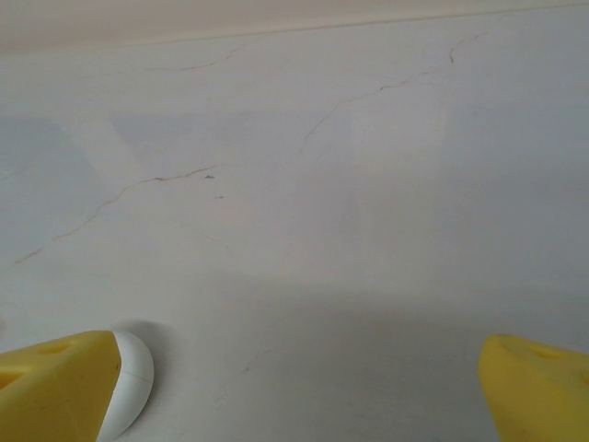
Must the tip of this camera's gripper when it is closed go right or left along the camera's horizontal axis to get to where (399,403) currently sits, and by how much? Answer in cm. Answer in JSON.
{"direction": "right", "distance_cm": 4.3}

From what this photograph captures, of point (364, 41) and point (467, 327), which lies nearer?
point (467, 327)

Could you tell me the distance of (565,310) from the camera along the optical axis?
0.514 feet

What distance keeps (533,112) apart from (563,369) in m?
0.23

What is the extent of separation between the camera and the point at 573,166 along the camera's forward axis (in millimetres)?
205

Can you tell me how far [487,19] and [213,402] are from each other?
380 millimetres

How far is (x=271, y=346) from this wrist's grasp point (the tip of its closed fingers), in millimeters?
84

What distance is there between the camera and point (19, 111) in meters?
0.40

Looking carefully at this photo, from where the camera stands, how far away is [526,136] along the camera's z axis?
22.6 centimetres

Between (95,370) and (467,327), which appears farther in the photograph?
(467,327)

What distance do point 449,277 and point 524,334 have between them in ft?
0.13

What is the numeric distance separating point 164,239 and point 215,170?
6.5cm

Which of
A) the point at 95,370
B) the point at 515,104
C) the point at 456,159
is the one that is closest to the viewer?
the point at 95,370

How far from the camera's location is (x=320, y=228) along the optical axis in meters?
0.21

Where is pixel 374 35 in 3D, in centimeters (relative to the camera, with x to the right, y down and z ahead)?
(8.0, -17.9, 34.8)

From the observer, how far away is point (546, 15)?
1.027 feet

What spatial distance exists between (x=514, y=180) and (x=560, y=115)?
69 millimetres

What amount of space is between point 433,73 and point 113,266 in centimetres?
27.7

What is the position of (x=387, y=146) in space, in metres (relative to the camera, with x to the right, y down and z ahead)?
(0.065, -0.049, 0.245)

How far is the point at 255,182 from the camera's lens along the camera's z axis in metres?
0.25

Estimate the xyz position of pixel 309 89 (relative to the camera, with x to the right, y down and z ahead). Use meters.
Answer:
(0.016, -0.111, 0.309)

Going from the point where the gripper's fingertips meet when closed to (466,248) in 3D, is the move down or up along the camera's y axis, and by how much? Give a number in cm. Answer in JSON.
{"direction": "up", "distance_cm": 1.9}

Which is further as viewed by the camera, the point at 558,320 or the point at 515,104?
the point at 515,104

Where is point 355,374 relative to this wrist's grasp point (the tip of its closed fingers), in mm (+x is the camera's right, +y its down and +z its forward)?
(26, 34, 63)

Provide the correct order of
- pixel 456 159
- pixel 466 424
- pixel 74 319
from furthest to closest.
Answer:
pixel 456 159 > pixel 74 319 > pixel 466 424

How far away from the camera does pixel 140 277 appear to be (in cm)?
21.4

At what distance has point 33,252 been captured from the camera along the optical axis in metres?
0.25
